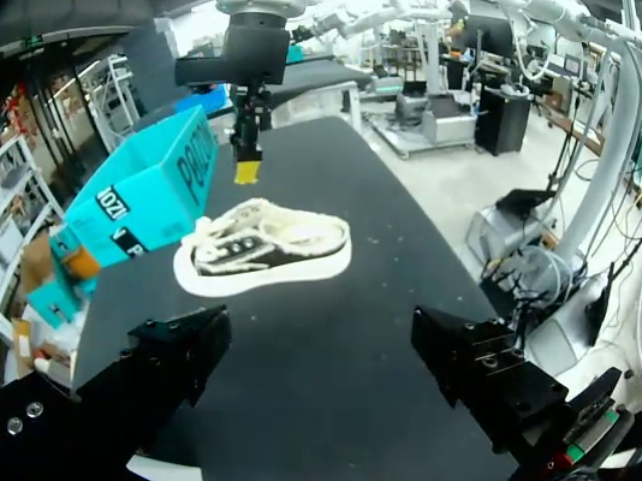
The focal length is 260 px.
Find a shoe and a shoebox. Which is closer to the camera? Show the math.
Shoe: at (260, 244), depth ≈ 28.3 cm
Shoebox: at (142, 200), depth ≈ 35.7 cm
Depths: 28.3 < 35.7
Closer to the camera: shoe
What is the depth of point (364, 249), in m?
0.358
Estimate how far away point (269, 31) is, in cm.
18.8
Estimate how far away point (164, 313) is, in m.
0.320
